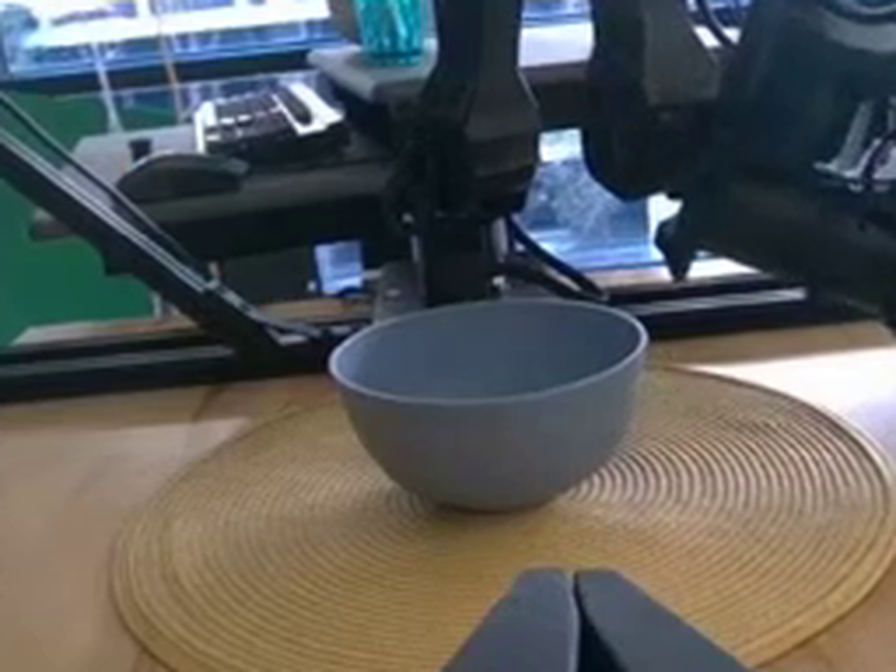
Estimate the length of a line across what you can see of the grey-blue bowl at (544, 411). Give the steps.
True span ≈ 12.3 cm
Edges: (344, 404), (631, 404)
Apparent span = 631 − 344 = 287 px
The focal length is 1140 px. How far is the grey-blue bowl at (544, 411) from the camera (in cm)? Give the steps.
Distance from the camera = focal length × true span / apparent span = 1140 × 12.3 / 287 = 48.9 cm
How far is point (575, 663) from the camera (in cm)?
8.4
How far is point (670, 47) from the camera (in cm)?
54.6
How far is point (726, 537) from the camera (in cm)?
48.7
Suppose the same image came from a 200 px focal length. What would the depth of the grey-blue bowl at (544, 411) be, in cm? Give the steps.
Distance from the camera = focal length × true span / apparent span = 200 × 12.3 / 287 = 8.6 cm
